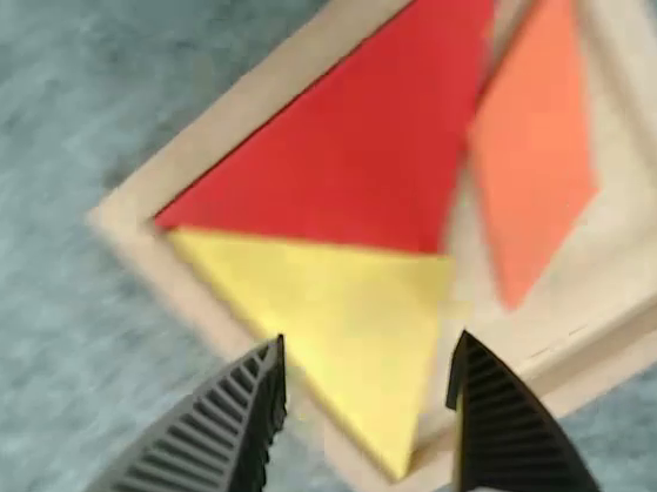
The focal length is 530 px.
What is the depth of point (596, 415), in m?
0.151
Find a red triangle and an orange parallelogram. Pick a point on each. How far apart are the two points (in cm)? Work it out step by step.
Red triangle: pixel (355, 154), depth ≈ 12.1 cm
Orange parallelogram: pixel (531, 154), depth ≈ 12.6 cm
Difference in the image plane ≈ 4.1 cm
Depth difference = 12.6 - 12.1 = 0.5 cm
Straight-line distance = √(difference in the image plane² + depth difference²) = √(4.1² + 0.5²) = 4.1 cm
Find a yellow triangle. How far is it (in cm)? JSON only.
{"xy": [343, 318], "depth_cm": 13.5}
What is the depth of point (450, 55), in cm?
11.3
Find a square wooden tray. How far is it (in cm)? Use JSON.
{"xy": [114, 224], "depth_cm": 12.7}
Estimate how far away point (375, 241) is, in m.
0.129
